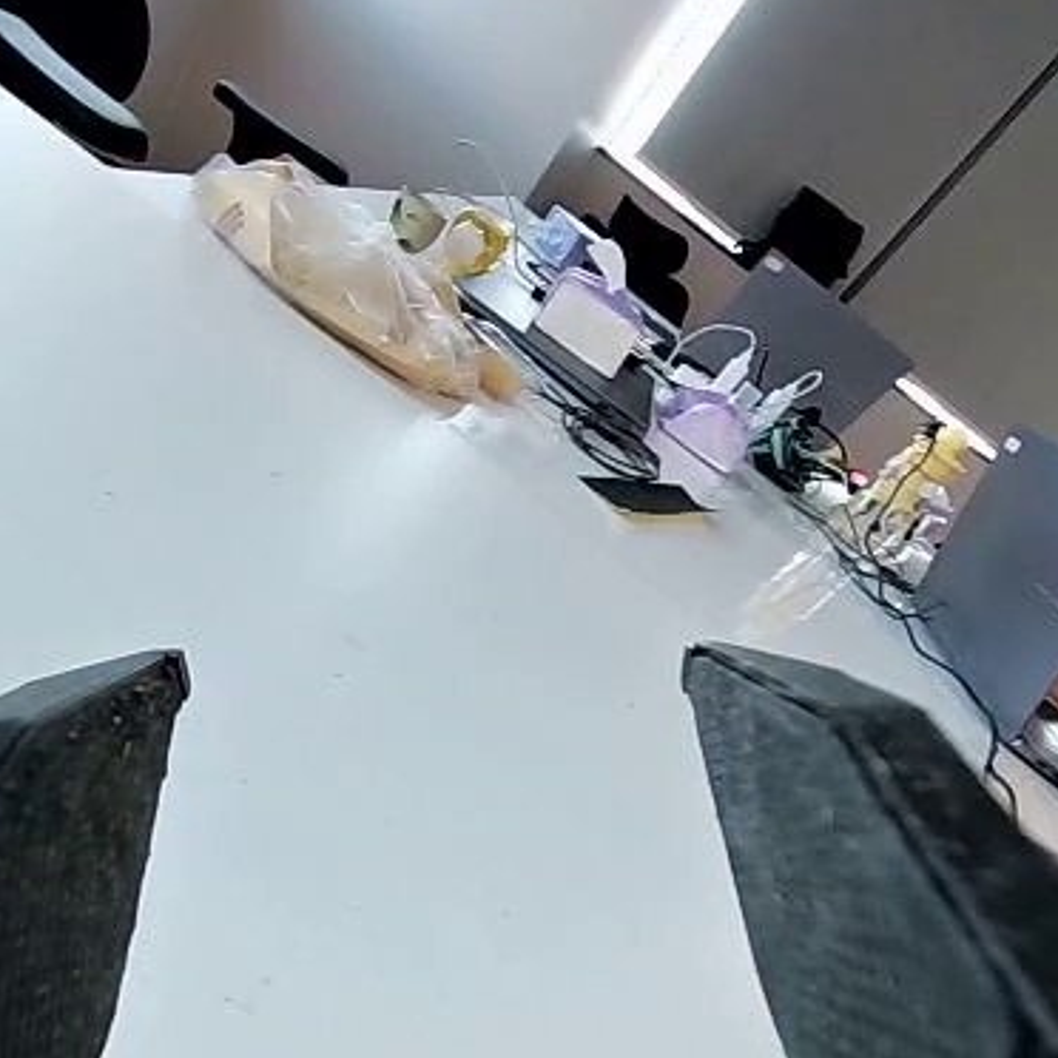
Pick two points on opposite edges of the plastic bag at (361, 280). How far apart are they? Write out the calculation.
Real span ~ 25.3 cm
Opposite edges: (210, 163), (511, 397)
Span in pixels = sqrt((511 - 210)**2 + (397 - 163)**2) = 381 px
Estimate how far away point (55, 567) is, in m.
0.241
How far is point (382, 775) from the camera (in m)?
0.257
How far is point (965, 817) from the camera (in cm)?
6.0
